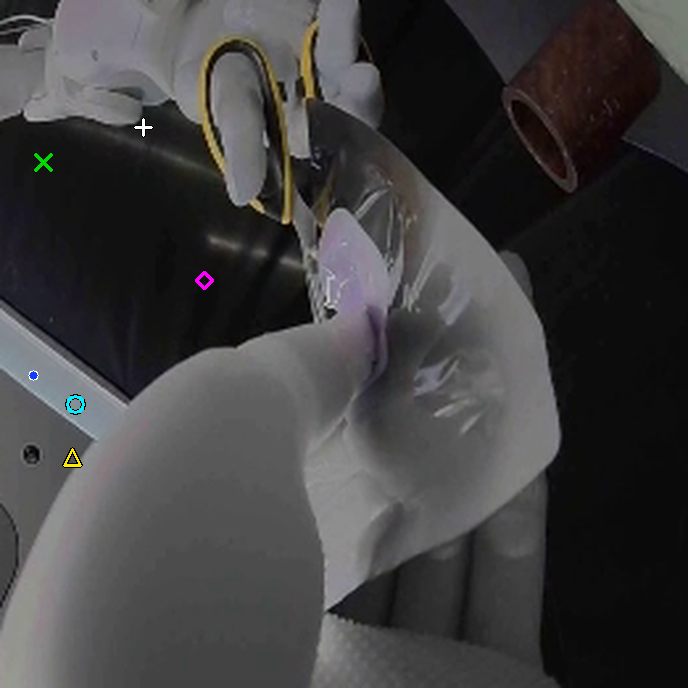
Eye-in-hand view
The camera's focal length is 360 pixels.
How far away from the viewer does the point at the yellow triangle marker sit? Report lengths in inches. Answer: 41.8 inches or so.
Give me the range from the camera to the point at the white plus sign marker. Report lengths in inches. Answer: It's roughly 35.7 inches from the lens.
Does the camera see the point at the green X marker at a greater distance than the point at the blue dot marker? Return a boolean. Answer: false
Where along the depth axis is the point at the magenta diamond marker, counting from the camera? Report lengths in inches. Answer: The camera is 45.7 inches from the point at the magenta diamond marker.
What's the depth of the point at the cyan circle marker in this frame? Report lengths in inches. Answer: The depth is 45.3 inches.
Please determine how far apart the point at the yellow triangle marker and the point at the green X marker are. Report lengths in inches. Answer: My estimate is 35.0 inches.
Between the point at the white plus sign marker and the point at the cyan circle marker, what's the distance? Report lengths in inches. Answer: I get 35.6 inches.
